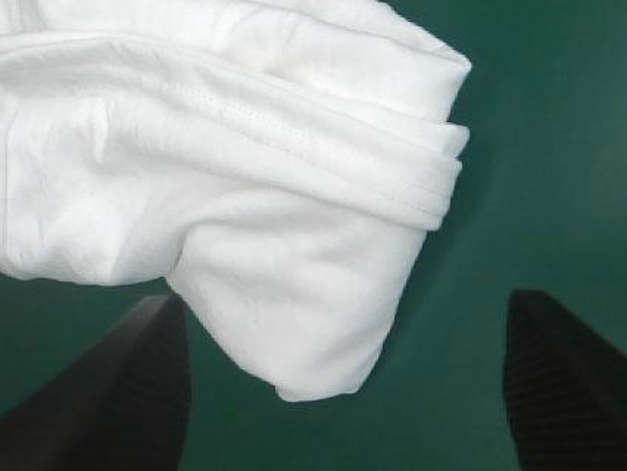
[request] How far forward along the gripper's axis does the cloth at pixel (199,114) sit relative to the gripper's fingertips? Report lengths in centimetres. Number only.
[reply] 12.6
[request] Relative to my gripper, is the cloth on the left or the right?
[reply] left
